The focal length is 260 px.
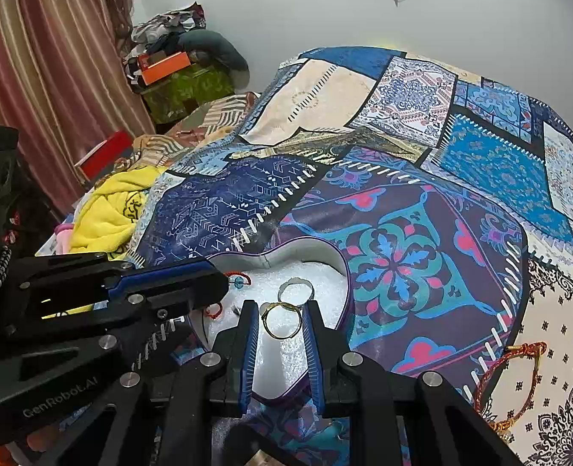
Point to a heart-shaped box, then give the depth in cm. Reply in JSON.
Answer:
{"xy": [342, 280], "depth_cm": 14.6}

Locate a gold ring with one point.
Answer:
(280, 321)

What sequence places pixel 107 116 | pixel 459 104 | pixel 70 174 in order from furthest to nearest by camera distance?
1. pixel 107 116
2. pixel 70 174
3. pixel 459 104

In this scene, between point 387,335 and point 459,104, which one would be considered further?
point 459,104

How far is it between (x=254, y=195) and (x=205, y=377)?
0.640ft

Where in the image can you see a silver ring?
(295, 291)

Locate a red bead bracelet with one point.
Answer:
(237, 282)

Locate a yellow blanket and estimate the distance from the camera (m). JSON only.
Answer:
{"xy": [114, 210], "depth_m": 0.419}

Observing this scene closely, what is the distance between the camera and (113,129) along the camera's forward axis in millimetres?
1387

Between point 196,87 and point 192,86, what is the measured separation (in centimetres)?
2.6

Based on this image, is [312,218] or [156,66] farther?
[156,66]

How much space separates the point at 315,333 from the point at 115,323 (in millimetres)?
77

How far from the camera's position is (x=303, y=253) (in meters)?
0.17

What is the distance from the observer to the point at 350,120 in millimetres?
452

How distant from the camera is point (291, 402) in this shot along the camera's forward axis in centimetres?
13.1

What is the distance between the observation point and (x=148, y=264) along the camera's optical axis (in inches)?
10.21

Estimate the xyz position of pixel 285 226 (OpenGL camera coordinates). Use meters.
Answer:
(-0.001, 0.005, -0.207)

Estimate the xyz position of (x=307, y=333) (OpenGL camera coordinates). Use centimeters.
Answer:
(0.9, -3.9, -9.8)

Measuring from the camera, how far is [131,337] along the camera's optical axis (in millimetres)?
76

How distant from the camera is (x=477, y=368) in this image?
0.12 meters

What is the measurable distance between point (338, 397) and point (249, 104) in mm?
1011

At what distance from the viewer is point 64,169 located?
46.58 inches
